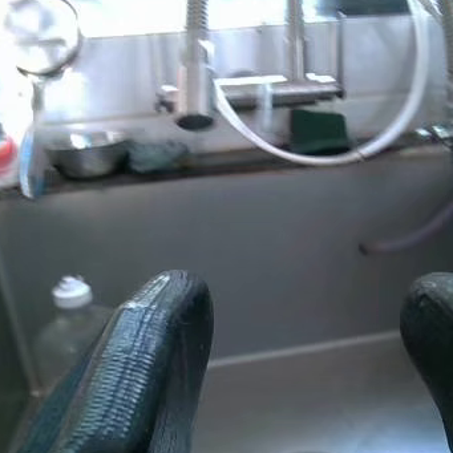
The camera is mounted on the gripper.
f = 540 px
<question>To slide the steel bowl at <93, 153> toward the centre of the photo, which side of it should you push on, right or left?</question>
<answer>left</answer>
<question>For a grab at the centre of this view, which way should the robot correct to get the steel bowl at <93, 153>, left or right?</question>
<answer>left</answer>
